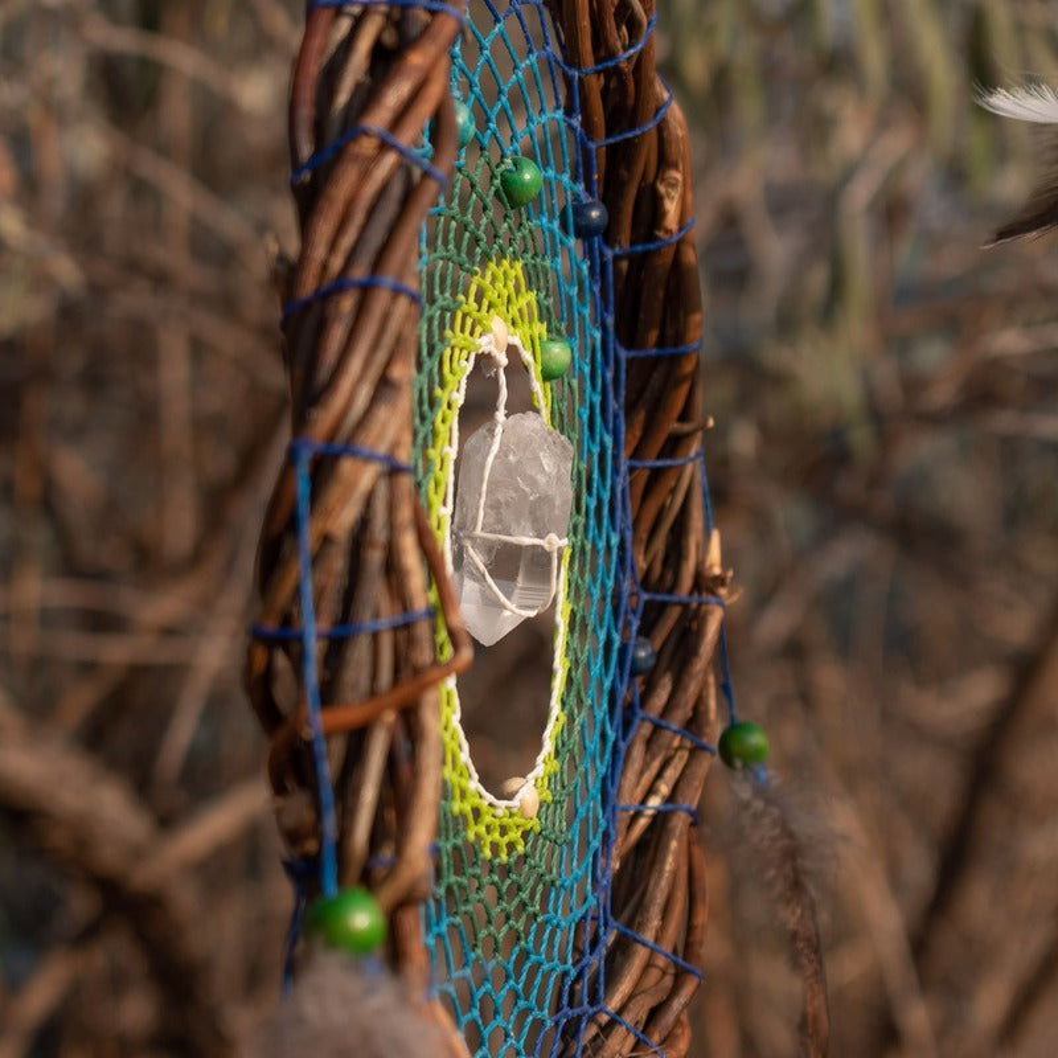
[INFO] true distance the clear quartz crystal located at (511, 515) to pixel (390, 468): 9.6 cm
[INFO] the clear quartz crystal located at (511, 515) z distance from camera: 44.0 cm
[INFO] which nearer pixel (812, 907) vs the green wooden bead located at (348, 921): The green wooden bead located at (348, 921)
